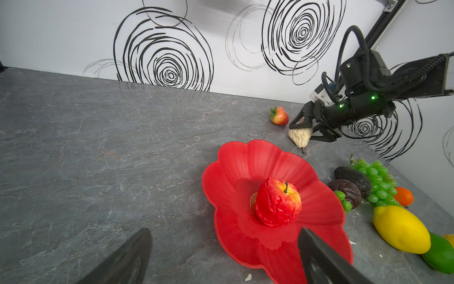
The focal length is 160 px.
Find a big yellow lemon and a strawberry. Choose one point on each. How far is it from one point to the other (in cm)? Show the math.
Big yellow lemon: at (401, 229), depth ≈ 29.8 cm
Strawberry: at (278, 115), depth ≈ 51.4 cm
Offset across the image ≈ 28.5 cm
Depth offset = 51.4 - 29.8 = 21.6 cm
Distance = √(offset across the image² + depth offset²) = √(28.5² + 21.6²) = 35.8 cm
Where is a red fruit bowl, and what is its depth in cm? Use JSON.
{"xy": [259, 246], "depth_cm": 24.6}
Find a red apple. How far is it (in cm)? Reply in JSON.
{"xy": [278, 200], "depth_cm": 24.3}
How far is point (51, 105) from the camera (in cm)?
34.8
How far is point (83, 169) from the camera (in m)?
0.268
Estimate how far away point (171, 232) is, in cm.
23.5
